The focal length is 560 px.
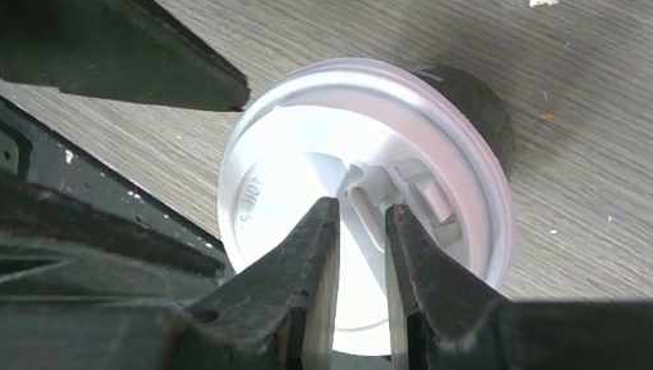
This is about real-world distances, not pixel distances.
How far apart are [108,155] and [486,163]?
0.894ft

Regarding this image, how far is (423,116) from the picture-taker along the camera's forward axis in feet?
0.461

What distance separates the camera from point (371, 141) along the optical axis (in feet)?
0.461

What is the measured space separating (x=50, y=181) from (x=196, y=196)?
0.124m

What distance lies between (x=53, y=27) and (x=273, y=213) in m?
0.081

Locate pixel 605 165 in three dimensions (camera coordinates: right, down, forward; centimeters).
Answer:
(11.2, -0.8, 21.3)

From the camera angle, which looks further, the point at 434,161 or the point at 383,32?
the point at 383,32

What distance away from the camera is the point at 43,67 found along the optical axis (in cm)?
17.4

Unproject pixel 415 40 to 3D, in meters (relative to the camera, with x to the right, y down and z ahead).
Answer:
(0.038, -0.062, 0.233)

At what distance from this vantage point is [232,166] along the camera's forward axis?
16.4 centimetres

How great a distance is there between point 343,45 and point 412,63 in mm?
34

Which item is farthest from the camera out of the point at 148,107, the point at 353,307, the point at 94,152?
the point at 94,152

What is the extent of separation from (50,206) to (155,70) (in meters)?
0.069

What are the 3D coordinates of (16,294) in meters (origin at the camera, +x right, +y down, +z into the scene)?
(-0.071, 0.025, 0.135)

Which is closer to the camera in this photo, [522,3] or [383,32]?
[522,3]

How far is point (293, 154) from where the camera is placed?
15.3cm

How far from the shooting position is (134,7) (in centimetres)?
15.5

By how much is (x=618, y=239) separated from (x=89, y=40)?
0.678ft

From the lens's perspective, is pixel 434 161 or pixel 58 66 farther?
pixel 58 66

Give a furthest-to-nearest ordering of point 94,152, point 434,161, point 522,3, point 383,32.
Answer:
point 94,152 → point 383,32 → point 522,3 → point 434,161

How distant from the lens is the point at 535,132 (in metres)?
0.222

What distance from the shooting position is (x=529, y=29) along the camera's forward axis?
209 millimetres

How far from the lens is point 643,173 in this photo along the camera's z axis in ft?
0.680
